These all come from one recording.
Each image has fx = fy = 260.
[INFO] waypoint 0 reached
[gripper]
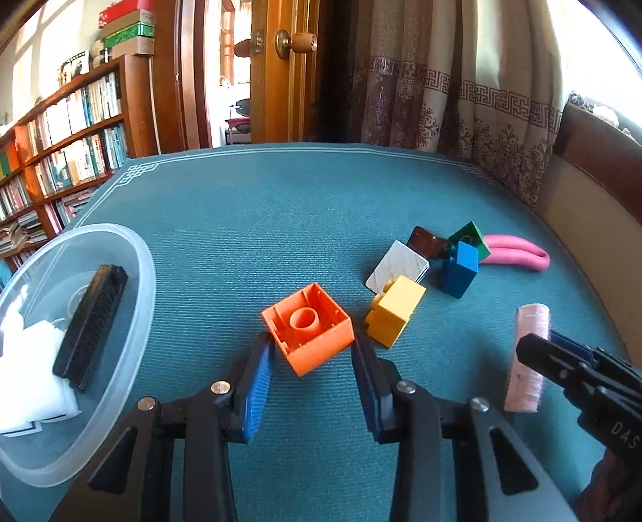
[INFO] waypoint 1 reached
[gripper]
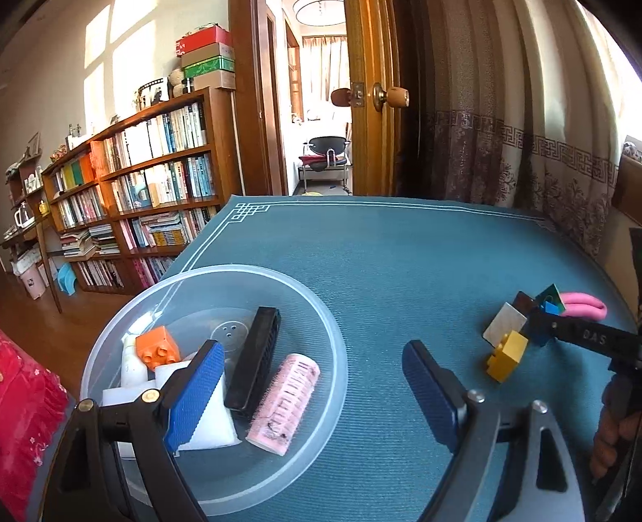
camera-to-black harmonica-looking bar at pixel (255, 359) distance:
16.2 centimetres.
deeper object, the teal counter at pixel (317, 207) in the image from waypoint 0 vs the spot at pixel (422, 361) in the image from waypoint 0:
The teal counter at pixel (317, 207) in the image from waypoint 0.
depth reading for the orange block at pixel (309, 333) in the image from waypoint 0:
10.5 centimetres.
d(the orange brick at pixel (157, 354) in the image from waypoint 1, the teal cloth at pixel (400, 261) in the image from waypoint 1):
28.2 centimetres.
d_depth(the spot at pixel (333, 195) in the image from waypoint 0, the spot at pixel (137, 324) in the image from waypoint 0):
18.1 centimetres.
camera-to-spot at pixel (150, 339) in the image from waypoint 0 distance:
13.4 centimetres.
